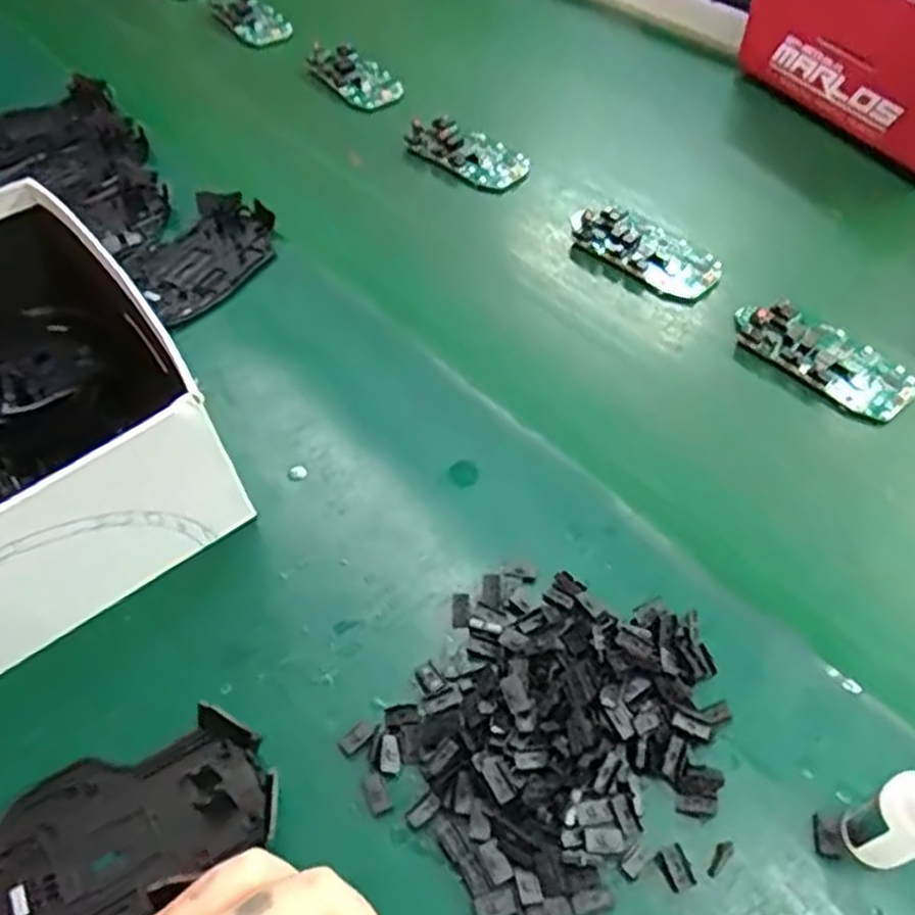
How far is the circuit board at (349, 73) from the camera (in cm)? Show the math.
Edges: (314, 44), (394, 103)
Physical size: about 8.0 cm
Size in the image = sqrt((394 - 314)^2 + (103 - 44)^2) = 99 px
Focal length: about 790 px
Depth = focal length * physical size / size in the image = 790 * 8.0 / 99 = 63.8 cm
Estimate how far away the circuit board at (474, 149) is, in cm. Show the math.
Edges: (409, 126), (523, 181)
Physical size: about 8.9 cm
Size in the image = sqrt((523 - 409)^2 + (181 - 126)^2) = 127 px
Depth = focal length * physical size / size in the image = 790 * 8.9 / 127 = 55.4 cm
